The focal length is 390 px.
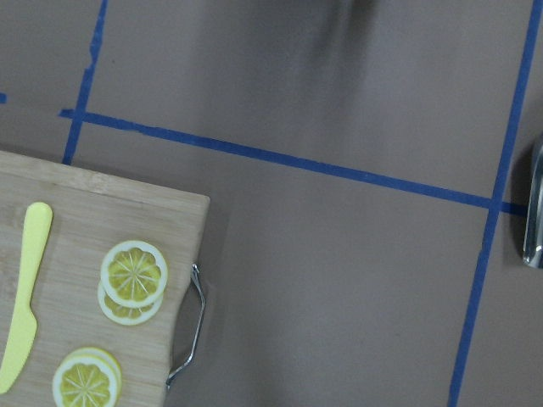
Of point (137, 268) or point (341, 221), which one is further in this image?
point (341, 221)

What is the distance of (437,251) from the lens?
37.0 cm

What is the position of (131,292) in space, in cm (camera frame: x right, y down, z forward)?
(-12.4, 8.0, 34.5)

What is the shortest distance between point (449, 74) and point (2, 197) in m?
0.43

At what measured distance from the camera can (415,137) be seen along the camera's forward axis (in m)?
0.37

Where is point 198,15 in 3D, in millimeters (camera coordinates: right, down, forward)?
(-71, -179, 377)

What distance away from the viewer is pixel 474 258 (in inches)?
14.54

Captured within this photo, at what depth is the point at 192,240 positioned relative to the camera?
35.3 centimetres

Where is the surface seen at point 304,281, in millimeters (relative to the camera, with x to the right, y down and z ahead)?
(30, 75, 369)

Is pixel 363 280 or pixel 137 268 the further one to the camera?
pixel 363 280

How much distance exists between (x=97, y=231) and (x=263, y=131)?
17.6cm

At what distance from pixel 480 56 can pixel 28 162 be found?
435 mm

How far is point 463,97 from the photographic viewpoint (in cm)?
37.4

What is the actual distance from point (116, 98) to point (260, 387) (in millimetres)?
305

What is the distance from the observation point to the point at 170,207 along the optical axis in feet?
1.16

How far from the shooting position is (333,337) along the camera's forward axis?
1.207 ft

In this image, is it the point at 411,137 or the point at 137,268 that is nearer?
the point at 137,268

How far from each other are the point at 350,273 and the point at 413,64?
0.682 feet

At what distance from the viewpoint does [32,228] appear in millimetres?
350

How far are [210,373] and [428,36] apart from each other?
381mm

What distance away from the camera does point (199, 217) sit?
1.161ft
